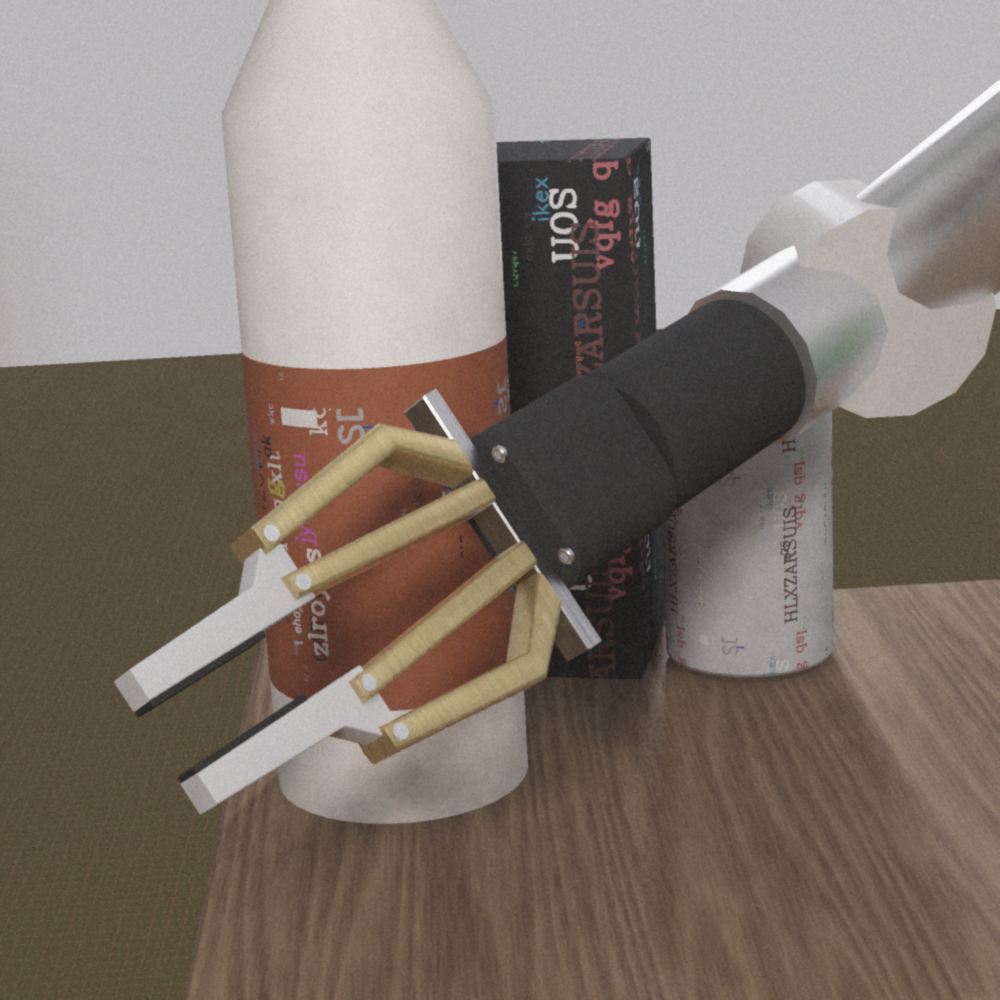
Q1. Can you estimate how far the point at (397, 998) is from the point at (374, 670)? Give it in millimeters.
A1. 103 mm

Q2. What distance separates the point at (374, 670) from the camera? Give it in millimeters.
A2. 535 mm

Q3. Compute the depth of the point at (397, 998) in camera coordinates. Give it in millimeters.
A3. 576 mm

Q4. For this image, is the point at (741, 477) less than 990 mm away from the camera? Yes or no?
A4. yes

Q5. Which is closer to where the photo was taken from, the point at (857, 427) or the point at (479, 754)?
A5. the point at (479, 754)

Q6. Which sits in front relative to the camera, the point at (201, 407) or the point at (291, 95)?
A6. the point at (291, 95)

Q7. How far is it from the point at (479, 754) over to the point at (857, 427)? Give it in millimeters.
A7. 3553 mm

